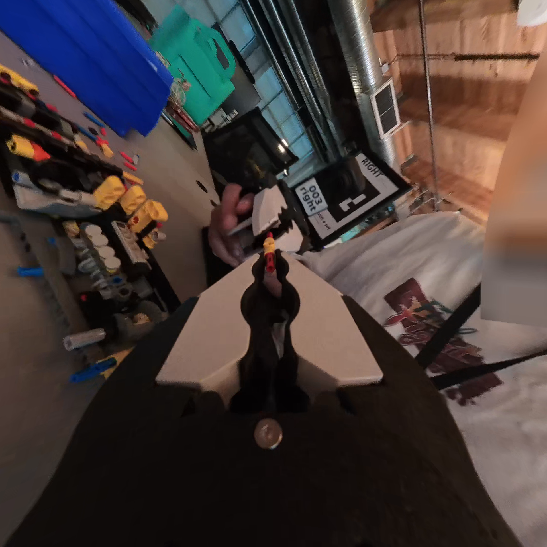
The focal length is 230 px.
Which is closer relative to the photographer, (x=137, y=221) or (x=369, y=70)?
(x=137, y=221)

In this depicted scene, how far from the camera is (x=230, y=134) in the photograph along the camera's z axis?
1.283m

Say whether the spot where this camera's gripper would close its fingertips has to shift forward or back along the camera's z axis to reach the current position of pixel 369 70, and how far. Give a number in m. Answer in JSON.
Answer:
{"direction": "forward", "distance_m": 2.903}

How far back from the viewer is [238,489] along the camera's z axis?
0.042 metres

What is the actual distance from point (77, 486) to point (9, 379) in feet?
0.304

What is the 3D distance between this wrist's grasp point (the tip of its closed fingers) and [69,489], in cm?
12.8

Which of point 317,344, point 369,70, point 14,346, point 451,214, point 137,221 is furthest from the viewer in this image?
point 369,70

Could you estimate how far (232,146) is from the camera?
4.138ft

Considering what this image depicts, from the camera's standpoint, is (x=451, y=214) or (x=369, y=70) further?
(x=369, y=70)

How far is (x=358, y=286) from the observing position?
36.1cm

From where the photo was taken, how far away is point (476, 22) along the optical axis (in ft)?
7.773

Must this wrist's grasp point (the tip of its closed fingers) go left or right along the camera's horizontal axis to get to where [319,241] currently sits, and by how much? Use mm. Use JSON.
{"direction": "right", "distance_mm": 148}

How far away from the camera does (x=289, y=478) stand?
0.142 feet

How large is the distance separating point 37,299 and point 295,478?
15.9cm

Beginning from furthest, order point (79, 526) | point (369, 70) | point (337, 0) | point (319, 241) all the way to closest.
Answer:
point (369, 70) > point (337, 0) > point (319, 241) > point (79, 526)

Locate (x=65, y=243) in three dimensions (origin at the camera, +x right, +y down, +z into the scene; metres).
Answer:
(-0.127, -0.018, 0.140)

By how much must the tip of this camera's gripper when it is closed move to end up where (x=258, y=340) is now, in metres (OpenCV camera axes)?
(-0.018, 0.093, 0.114)

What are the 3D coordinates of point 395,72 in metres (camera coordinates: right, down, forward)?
(1.945, -3.207, 3.656)

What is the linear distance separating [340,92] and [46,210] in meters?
6.041

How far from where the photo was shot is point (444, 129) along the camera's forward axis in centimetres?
314.5

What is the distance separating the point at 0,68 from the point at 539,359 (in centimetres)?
52.8

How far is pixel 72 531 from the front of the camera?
38 millimetres

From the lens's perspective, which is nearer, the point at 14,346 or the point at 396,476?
the point at 396,476

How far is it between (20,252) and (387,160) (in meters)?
4.868

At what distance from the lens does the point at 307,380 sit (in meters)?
0.071

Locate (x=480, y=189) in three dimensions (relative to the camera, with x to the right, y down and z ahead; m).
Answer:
(3.170, -1.292, 3.510)
